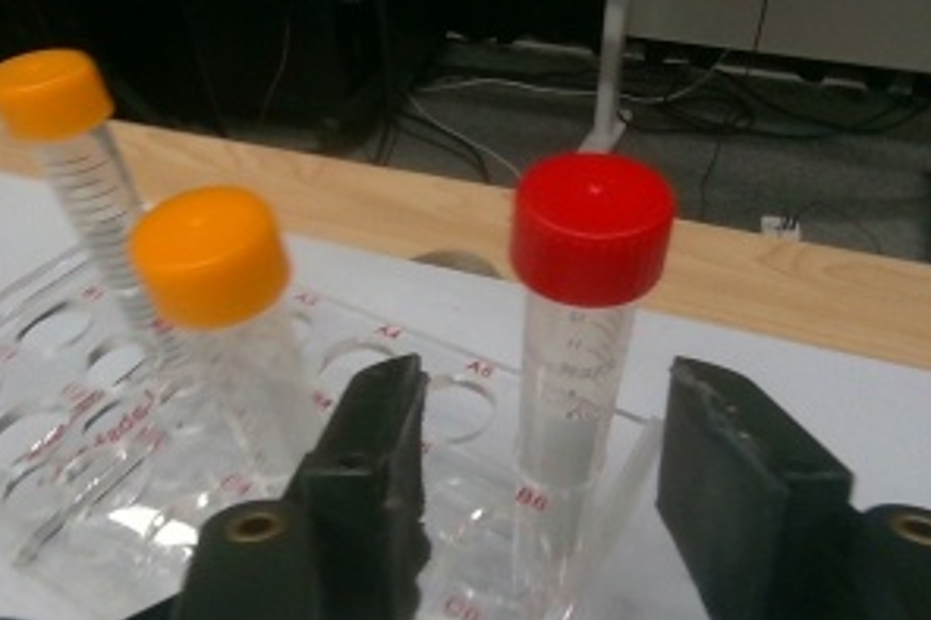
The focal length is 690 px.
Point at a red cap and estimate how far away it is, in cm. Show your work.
Position in the image: (596, 209)
Edge pixels: (513, 221), (667, 238)
Size in the image = √((667 - 513)² + (238 - 221)²) = 155 px
True size ≈ 1.9 cm
Distance = focal length · true size / size in the image = 690 · 1.9 / 155 = 8.5 cm
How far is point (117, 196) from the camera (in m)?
0.15
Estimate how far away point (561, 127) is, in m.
1.70
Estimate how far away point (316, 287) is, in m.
0.28
